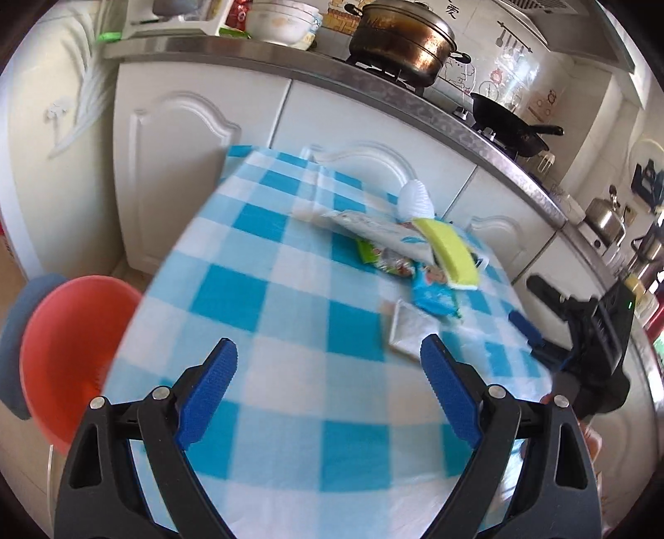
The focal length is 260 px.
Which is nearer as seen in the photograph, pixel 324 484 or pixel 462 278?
pixel 324 484

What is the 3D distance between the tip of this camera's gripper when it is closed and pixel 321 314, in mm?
89

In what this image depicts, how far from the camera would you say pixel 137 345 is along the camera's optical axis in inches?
5.25

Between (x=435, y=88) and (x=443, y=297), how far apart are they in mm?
884

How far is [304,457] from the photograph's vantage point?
0.428ft

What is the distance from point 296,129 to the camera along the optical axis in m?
0.41

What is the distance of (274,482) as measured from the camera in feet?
0.37

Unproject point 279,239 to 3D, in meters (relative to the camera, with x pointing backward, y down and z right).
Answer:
(-0.266, -0.033, -0.051)

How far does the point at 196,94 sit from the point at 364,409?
542 mm

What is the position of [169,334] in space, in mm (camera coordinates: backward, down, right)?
(-151, 45, -112)

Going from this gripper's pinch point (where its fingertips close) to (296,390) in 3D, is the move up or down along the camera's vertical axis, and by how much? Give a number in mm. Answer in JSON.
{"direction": "down", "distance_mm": 49}

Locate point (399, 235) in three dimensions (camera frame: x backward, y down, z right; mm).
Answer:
(-292, -42, 85)

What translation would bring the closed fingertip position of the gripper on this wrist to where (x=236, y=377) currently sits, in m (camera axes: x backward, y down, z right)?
(-0.022, 0.037, -0.061)

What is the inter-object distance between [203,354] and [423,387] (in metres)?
0.19

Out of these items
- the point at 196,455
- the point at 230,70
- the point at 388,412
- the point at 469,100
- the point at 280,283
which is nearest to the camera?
the point at 196,455

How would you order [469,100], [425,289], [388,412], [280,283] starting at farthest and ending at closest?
[469,100] → [425,289] → [280,283] → [388,412]

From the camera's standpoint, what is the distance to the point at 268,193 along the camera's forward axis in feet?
1.05

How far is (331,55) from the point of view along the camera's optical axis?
0.65 metres

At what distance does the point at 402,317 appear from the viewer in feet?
0.80

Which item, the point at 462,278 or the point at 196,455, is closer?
the point at 196,455

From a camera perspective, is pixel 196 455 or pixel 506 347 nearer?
pixel 196 455

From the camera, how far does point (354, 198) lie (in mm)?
413

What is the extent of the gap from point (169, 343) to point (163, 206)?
1.666 feet

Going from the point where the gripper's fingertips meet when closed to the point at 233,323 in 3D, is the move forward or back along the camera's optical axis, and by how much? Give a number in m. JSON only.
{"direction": "forward", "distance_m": 0.050}

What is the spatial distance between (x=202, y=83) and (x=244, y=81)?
8.4cm

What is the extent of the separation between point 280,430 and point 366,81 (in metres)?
0.46

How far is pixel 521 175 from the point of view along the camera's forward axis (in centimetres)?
41.7
